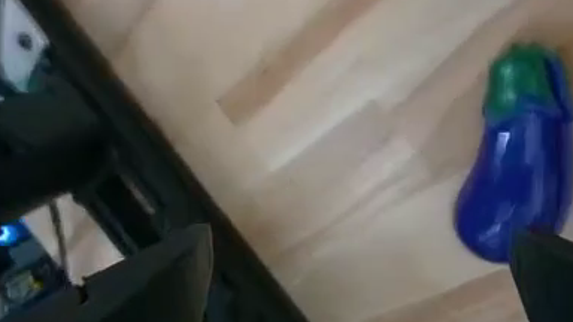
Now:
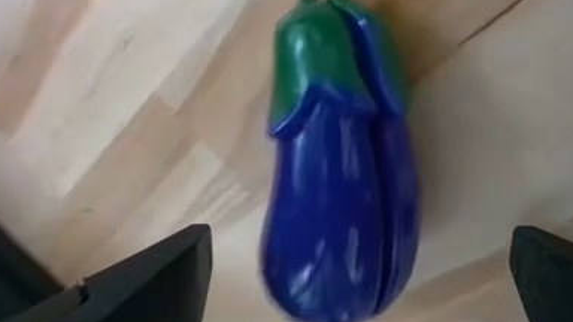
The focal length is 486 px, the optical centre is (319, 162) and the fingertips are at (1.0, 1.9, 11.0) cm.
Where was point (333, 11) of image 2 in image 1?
[534, 52]
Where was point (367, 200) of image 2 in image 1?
[548, 176]
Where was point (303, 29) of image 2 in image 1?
[514, 63]
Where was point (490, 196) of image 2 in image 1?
out of view
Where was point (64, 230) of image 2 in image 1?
[265, 197]
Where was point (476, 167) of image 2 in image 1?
out of view
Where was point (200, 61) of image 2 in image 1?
[414, 81]
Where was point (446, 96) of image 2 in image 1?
out of view
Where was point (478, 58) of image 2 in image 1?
out of view
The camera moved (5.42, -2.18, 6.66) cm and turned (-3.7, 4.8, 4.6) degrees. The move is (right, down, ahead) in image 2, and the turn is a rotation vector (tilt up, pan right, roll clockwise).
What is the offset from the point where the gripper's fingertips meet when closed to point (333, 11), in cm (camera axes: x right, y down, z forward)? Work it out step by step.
Same point in image 1: (534, 52)
Lens distortion: small
Corrected for the turn = (534, 52) rotated by (3.7, -4.8, -4.6) degrees = (480, 7)
Disparity in x = 480 - 333 = 147 px
Pixels from centre = 480 - 319 = 161 px
Depth = (focal length * move right - pixels from centre * move ahead) / disparity = (486 * 5.42 - 161 * 6.66) / 147 = (2634.12 - 1072.26) / 147 = 1561.86 / 147 = 10.6 cm
Right of the camera = (x - centre x) * depth / focal length = (333 - 319) * 10.6 / 486 = 0.3 cm
Down from the camera = (y - centre y) * depth / focal length = (11 - 162) * 10.6 / 486 = -3.3 cm
Offset = (right, down, depth) - fingertips = (0.3, -3.3, 10.6) - (1.0, 1.9, 11.0) = (-0.7, -5.2, -0.4) cm
Between the fingers? no
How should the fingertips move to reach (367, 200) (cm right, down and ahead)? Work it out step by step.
Same point in image 1: (548, 176)
Lens distortion: small
Corrected for the turn = (548, 176) rotated by (3.7, -4.8, -4.6) degrees = (499, 128)
Disparity in x = 499 - 367 = 132 px
Pixels from centre = 499 - 319 = 180 px
Depth = (focal length * move right - pixels from centre * move ahead) / disparity = (486 * 5.42 - 180 * 6.66) / 132 = (2634.12 - 1198.8) / 132 = 1435.32 / 132 = 10.9 cm
Right of the camera = (x - centre x) * depth / focal length = (367 - 319) * 10.9 / 486 = 1.1 cm
Down from the camera = (y - centre y) * depth / focal length = (200 - 162) * 10.9 / 486 = 0.9 cm
Offset = (right, down, depth) - fingertips = (1.1, 0.9, 10.9) - (1.0, 1.9, 11.0) = (0.1, -1.0, -0.1) cm
Between the fingers? maybe
